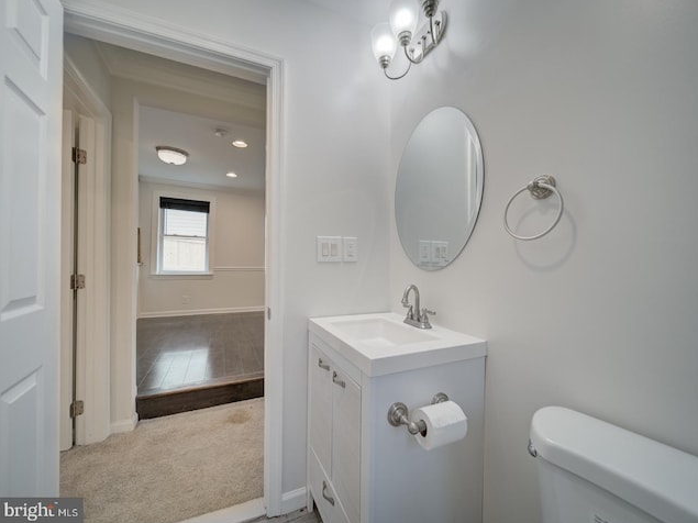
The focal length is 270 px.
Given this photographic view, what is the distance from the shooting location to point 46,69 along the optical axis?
0.88m

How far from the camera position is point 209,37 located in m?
1.15

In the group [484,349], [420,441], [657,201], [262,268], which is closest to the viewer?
[657,201]

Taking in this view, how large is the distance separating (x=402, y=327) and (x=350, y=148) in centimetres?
95

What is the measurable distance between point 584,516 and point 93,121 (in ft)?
9.02

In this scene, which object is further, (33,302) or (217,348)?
(217,348)

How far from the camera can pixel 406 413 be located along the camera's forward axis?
805 millimetres

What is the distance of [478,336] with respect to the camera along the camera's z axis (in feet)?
3.26

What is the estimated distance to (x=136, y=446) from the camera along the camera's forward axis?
167 cm

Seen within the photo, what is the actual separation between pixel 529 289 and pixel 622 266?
228 mm

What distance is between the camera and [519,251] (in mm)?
855

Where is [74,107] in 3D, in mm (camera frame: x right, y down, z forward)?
(-1660, -934, 1610)

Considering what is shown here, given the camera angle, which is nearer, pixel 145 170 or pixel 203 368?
pixel 203 368

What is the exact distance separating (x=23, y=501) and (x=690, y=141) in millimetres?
1894

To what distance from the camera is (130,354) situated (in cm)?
183

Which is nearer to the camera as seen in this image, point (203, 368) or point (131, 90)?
point (131, 90)

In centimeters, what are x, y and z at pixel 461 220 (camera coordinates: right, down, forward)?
(45, -17, 107)

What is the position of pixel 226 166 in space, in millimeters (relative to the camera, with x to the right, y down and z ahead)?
(-1813, -1416, 3958)

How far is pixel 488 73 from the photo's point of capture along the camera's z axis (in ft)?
3.15

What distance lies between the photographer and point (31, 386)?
2.65 feet

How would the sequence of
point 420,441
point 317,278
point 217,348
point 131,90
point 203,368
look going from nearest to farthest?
point 420,441
point 317,278
point 131,90
point 203,368
point 217,348

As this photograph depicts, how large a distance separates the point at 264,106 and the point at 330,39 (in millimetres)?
1091

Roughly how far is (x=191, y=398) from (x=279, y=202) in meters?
1.83
